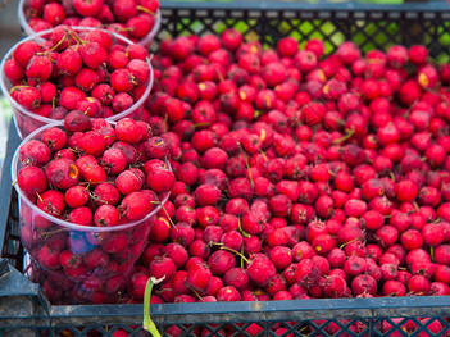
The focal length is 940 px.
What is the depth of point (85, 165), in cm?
56.1
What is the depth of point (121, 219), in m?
0.554
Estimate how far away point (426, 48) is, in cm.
78.8
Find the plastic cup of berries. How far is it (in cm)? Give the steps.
Pixel: (89, 205)
Opposite edges: (68, 303), (104, 121)
Span in the image = √((104 − 68)² + (303 − 121)²) = 186 px
Actual span ≈ 11.1 cm
Distance = focal length × actual span ÷ span in the image = 940 × 11.1 ÷ 186 = 56.1 cm
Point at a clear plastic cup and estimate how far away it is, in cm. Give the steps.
Pixel: (80, 246)
Opposite edges: (12, 178), (126, 283)
Span in the image = √((126 − 12)² + (283 − 178)²) = 155 px
Actual span ≈ 9.2 cm
Distance = focal length × actual span ÷ span in the image = 940 × 9.2 ÷ 155 = 55.8 cm
